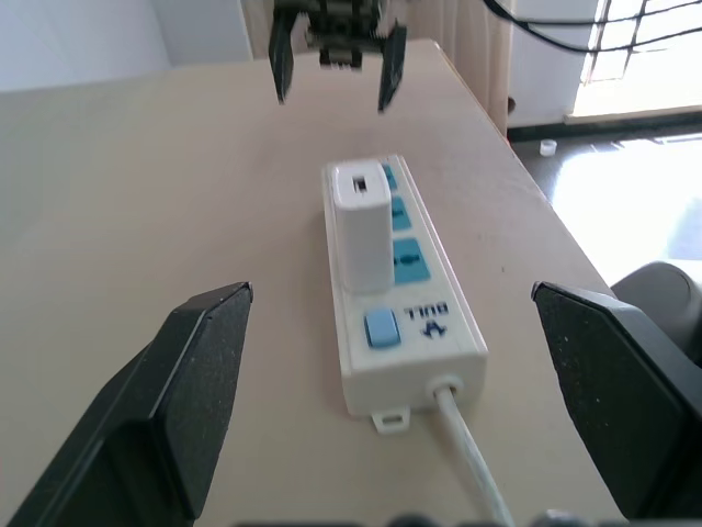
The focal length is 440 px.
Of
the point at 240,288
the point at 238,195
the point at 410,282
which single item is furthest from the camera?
the point at 238,195

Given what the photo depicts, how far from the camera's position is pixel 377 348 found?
0.576ft

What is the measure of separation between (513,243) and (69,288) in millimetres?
280

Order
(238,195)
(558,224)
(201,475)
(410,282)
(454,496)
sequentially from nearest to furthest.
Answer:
(201,475)
(454,496)
(410,282)
(558,224)
(238,195)

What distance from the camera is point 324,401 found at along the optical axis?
0.194 meters

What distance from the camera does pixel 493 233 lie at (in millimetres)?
271

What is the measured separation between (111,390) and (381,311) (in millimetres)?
132

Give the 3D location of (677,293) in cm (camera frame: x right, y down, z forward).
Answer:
(23.6, 2.1, 31.0)

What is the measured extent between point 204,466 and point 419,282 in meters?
0.143

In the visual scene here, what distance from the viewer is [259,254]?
27.7 centimetres

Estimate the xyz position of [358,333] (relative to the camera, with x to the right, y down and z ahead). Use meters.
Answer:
(0.003, 0.029, 0.183)

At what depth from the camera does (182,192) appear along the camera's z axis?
1.151ft

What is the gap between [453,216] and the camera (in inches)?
11.28

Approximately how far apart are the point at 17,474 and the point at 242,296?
0.167 metres

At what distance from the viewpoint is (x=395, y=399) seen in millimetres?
181

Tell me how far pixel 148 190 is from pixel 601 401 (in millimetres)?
367

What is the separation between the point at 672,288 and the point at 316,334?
272 mm

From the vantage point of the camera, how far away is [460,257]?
0.256 m

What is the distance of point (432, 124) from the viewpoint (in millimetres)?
395

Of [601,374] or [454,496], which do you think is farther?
[454,496]

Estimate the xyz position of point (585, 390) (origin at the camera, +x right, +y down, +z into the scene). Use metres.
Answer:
(0.044, 0.023, 0.080)

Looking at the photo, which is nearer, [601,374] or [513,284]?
[601,374]

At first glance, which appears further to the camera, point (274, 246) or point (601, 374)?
point (274, 246)
